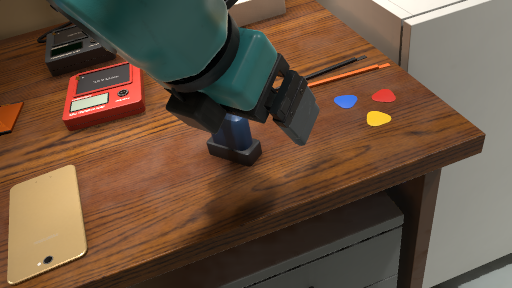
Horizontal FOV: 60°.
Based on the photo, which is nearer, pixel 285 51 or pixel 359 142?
pixel 359 142

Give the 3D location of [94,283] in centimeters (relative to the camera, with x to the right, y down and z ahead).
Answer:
(-15.1, 13.0, 41.4)

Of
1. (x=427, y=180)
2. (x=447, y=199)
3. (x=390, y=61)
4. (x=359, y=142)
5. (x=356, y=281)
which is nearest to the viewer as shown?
(x=359, y=142)

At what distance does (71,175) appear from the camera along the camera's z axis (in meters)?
0.526

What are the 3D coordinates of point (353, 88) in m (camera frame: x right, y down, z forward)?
(0.127, -0.073, 0.580)

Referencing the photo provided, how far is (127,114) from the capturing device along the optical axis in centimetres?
60.2

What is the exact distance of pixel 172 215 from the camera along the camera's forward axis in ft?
1.504

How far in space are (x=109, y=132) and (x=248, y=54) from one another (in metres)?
0.340

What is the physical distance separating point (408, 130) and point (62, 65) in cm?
54.4

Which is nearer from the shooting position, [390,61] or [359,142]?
[359,142]

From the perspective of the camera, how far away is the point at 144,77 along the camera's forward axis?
685 millimetres

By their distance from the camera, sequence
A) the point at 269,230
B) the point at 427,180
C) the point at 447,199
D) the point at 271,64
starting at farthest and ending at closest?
1. the point at 447,199
2. the point at 427,180
3. the point at 269,230
4. the point at 271,64

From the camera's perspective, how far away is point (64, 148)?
57.6cm

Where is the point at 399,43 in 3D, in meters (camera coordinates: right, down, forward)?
(0.202, -0.141, 0.623)

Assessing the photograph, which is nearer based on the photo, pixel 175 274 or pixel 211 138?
pixel 211 138

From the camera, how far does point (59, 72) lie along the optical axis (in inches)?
28.50

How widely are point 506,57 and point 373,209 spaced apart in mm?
323

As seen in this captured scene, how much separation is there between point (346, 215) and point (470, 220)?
1.530 feet

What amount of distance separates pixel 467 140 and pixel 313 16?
1.229 ft

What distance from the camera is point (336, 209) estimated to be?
2.047 feet

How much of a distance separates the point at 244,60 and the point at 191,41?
4.8 centimetres

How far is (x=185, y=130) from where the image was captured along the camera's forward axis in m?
0.566

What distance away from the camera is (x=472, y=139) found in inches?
18.78
